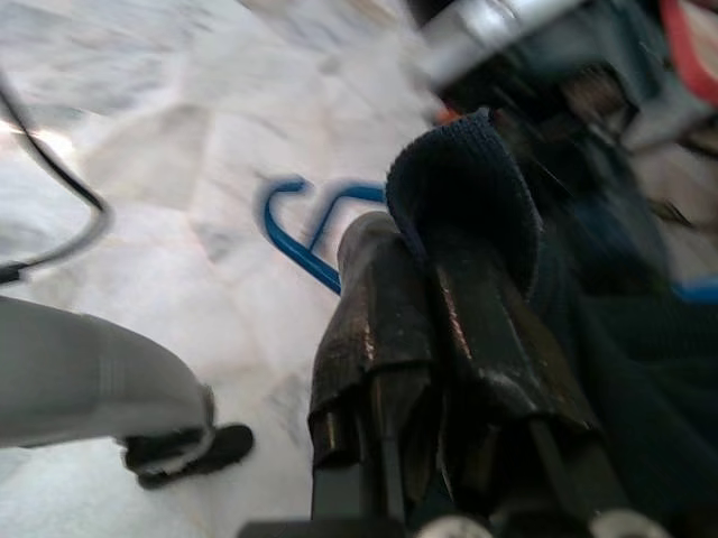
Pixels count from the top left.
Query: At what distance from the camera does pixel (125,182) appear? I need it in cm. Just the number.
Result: 92.8
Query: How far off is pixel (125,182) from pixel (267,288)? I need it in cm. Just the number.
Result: 37.5
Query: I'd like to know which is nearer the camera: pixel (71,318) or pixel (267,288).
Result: pixel (71,318)
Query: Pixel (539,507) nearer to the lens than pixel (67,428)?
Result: Yes.
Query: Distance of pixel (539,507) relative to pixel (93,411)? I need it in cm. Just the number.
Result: 30.2
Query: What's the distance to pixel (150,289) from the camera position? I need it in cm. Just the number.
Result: 85.1
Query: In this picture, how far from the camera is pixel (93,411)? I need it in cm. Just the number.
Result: 29.0
